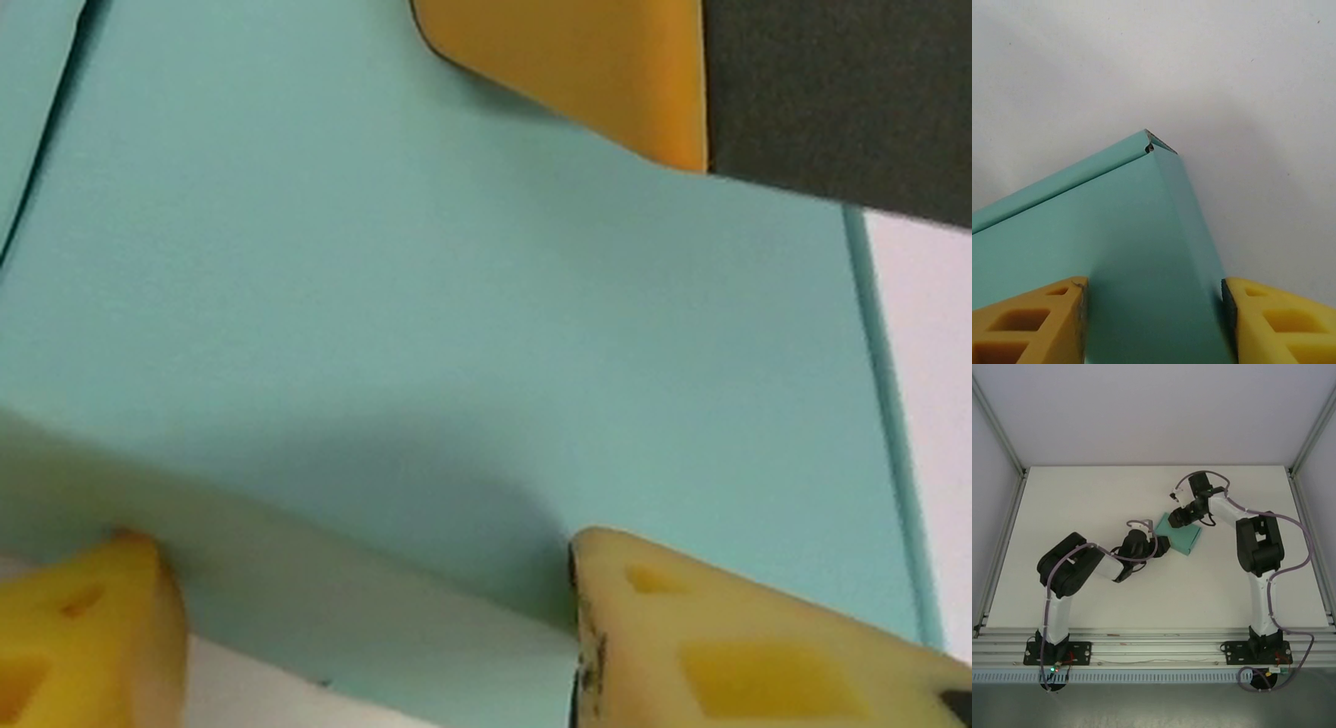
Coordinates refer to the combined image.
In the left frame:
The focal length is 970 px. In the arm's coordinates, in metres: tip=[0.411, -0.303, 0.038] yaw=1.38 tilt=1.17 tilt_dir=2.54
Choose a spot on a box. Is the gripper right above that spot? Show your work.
Box: pixel (387, 254)
Going straight down, the gripper lands at: (373, 586)
Error right in the image ~ -0.008 m
Error up in the image ~ 0.030 m
Image right, in the arm's axes = (cos(yaw), sin(yaw)) = (cos(1.38), sin(1.38)) = (0.190, 0.982)
Image up, in the arm's axes = (-sin(yaw), cos(yaw)) = (-0.982, 0.190)
Move = error right * image right + error up * image up = -0.008 * (0.190, 0.982) + 0.030 * (-0.982, 0.190) = (-0.031, -0.002) m
Target = tip + move = (0.411, -0.303) + (-0.031, -0.002) = (0.380, -0.305) m
Length of the move = sqrt((-0.031)**2 + (-0.002)**2) = 0.031 m
Lined up (within 0.02 m)? 0.031 >= 0.02, so no
